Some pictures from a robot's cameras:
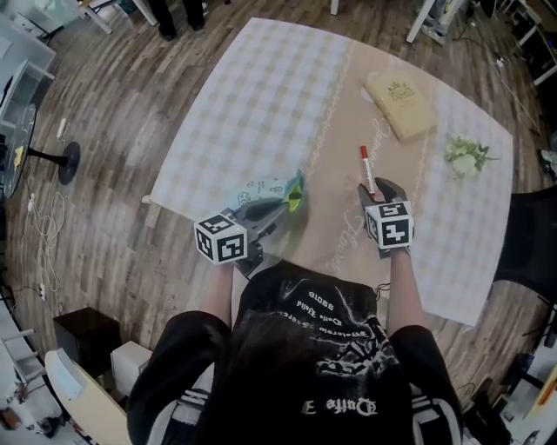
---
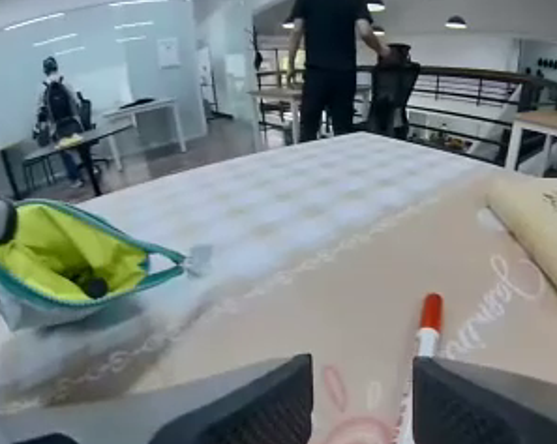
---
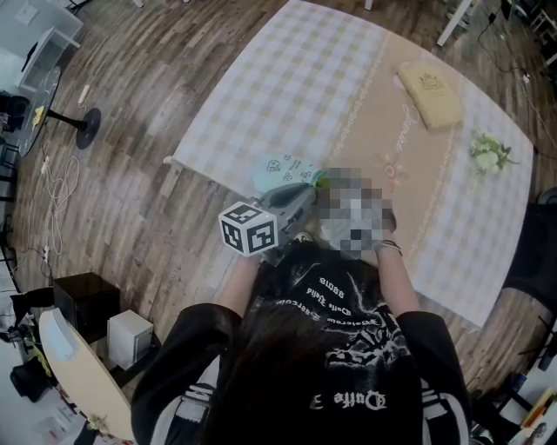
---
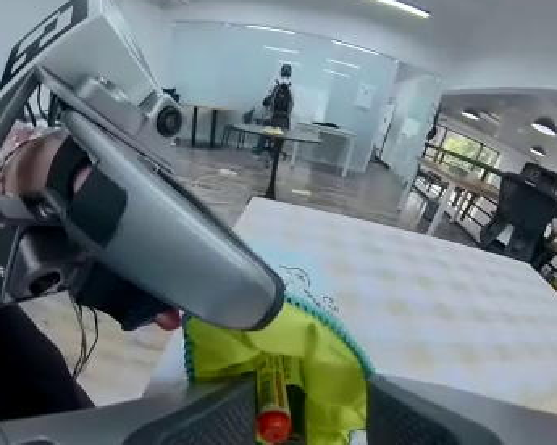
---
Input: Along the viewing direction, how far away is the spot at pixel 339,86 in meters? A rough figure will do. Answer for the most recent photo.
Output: ~4.3 meters
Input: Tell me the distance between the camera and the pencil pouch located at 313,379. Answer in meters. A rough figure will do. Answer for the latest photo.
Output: ~0.1 meters
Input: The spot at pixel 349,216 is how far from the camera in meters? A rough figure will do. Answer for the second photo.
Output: ~0.4 meters
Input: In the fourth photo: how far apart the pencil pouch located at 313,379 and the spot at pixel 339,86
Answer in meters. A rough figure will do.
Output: ~5.1 meters
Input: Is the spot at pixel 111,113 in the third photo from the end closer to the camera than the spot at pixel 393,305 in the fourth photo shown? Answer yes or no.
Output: no
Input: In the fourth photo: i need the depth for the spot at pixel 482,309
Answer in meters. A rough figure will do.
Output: ~0.3 meters
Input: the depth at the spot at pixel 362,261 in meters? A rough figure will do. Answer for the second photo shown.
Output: ~0.3 meters
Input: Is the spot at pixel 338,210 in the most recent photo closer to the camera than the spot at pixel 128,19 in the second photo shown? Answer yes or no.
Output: yes
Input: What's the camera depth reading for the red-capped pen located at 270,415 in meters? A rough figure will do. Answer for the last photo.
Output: ~0.1 meters
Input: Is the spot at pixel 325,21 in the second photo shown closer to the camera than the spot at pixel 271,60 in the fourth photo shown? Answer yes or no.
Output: yes
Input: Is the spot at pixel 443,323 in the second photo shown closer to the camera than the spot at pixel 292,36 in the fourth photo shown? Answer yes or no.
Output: yes
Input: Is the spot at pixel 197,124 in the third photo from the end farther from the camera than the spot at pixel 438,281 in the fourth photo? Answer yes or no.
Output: yes
